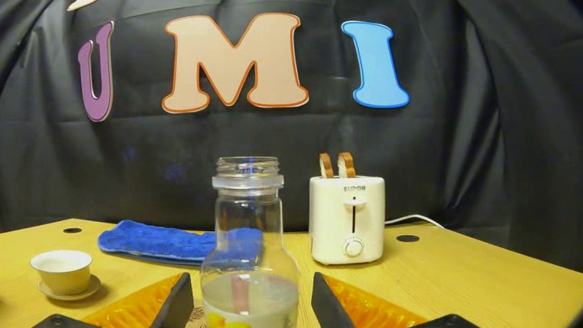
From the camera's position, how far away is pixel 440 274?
32.7 centimetres

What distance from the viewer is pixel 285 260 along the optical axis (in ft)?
0.45

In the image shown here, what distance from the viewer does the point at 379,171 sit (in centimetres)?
63.0

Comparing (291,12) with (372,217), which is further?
(291,12)

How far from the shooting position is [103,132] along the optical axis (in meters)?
0.57

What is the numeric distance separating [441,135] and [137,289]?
80.3 cm

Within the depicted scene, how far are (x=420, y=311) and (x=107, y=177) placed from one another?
798mm

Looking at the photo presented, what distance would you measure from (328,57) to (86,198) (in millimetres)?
856

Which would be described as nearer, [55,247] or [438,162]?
[55,247]

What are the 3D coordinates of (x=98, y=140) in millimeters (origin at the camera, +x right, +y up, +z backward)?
(-559, 84, -571)

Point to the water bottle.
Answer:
(251, 288)

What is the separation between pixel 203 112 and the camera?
591mm

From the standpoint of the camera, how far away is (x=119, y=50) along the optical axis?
553 mm

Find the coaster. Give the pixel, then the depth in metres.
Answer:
[196,323], 0.214 metres

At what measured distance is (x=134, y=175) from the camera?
590 millimetres

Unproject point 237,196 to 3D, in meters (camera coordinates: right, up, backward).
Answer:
(-0.029, -0.020, -0.132)

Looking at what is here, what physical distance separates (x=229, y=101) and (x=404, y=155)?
48.0 centimetres

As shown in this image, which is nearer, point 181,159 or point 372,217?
point 372,217

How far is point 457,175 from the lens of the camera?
62.0 centimetres
